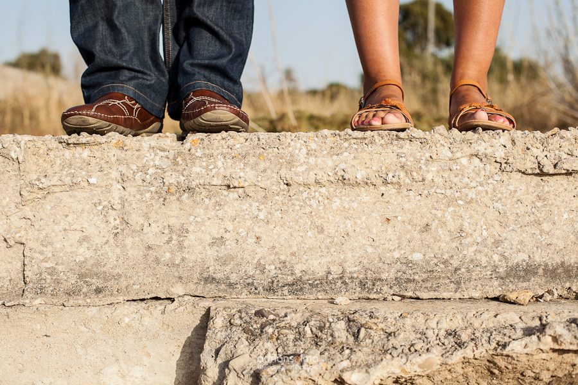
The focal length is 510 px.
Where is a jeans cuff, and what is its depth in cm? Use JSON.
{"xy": [201, 86], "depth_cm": 88.4}
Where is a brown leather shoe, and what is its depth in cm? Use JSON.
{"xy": [112, 117], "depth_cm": 83.0}
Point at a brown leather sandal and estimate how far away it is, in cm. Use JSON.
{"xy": [475, 108], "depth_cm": 81.2}
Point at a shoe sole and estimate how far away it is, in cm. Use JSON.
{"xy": [103, 127], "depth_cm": 81.4}
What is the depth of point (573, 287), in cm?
78.3
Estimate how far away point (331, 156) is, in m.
0.78
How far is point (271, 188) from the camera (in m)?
0.78
